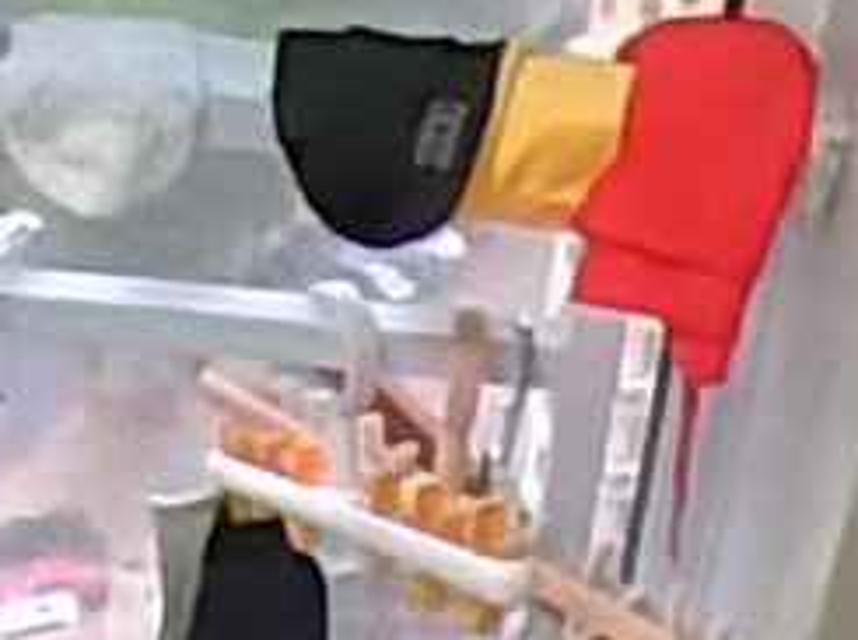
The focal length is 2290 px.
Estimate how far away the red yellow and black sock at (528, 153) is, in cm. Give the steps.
Edges: (275, 139), (813, 139)
True size ~ 22.8 cm
Size in the image = 813 - 275 = 538 px
Depth = focal length * true size / size in the image = 2290 * 22.8 / 538 = 97.0 cm
